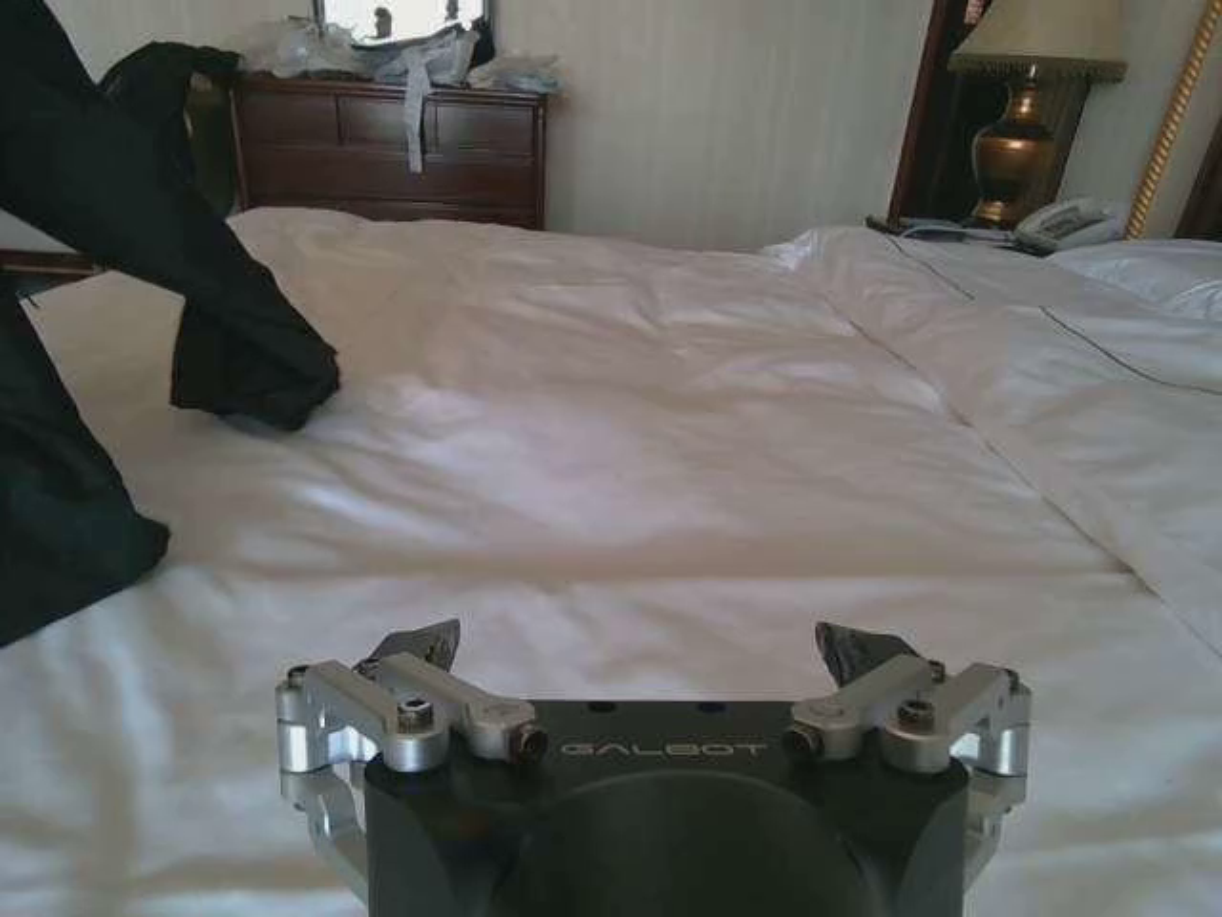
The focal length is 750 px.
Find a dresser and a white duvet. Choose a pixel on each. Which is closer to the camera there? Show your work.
Dresser: pixel (319, 142), depth: about 278.5 cm
White duvet: pixel (634, 459), depth: about 59.1 cm
Comparison: 59.1 < 278.5
Closer to the camera: white duvet
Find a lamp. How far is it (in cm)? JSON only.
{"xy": [1028, 42], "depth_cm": 190.8}
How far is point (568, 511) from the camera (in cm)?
52.7
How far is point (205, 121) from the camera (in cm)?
269.9
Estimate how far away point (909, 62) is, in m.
3.190
